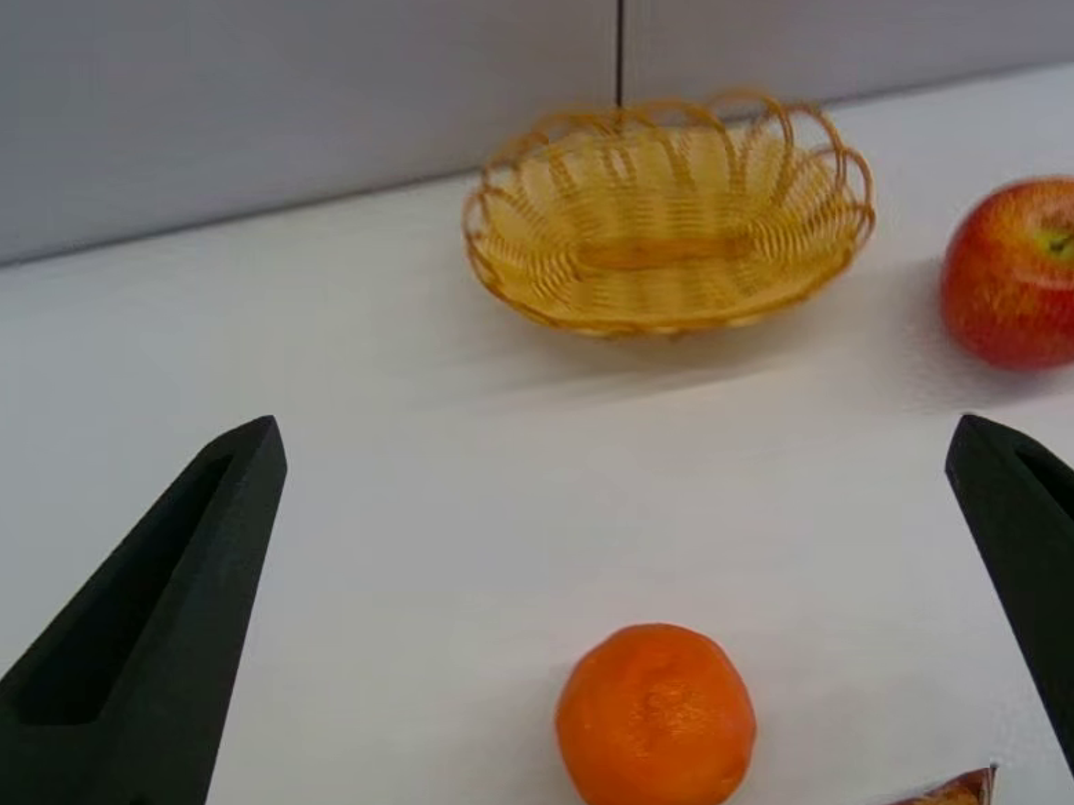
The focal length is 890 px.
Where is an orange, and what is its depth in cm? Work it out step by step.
Pixel: (655, 720)
Endpoints: (567, 770), (742, 682)
Apparent size = √((742 − 567)² + (770 − 682)²) = 196 px
Real size ≈ 7.1 cm
Distance = focal length × real size ÷ apparent size = 890 × 7.1 ÷ 196 = 32.2 cm
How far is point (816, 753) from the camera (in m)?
0.371
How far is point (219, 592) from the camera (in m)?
0.096
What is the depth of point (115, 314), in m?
0.460
